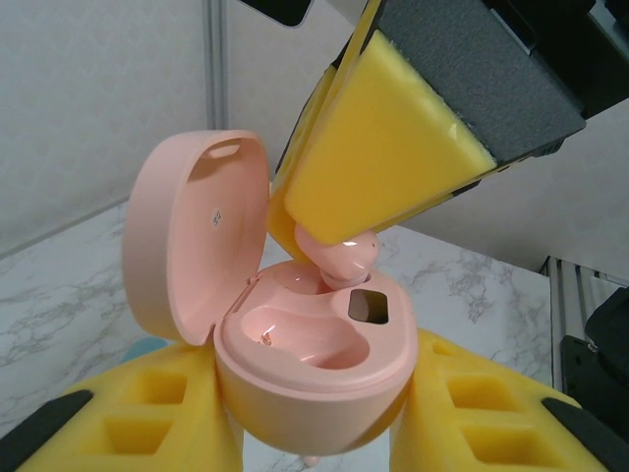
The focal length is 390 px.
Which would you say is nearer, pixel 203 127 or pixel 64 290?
pixel 64 290

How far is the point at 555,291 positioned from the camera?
609 millimetres

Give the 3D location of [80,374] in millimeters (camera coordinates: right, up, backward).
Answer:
(-242, -145, -399)

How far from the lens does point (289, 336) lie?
0.260ft

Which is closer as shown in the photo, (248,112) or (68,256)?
(68,256)

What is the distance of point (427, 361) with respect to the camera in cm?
7.4

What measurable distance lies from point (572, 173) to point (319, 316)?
69.5 centimetres

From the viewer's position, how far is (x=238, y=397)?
0.218ft

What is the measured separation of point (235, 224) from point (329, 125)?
3.7cm

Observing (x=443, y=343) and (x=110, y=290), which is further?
(x=110, y=290)

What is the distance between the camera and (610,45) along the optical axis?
92mm

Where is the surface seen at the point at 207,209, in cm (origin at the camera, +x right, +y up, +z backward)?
(-2.2, 0.5, -8.2)

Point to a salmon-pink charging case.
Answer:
[324,369]

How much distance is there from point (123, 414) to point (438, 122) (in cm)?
7.2

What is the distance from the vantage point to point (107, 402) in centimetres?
6.0

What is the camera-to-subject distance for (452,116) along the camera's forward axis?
73mm

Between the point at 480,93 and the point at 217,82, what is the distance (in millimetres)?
850

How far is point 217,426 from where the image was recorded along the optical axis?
0.218 feet
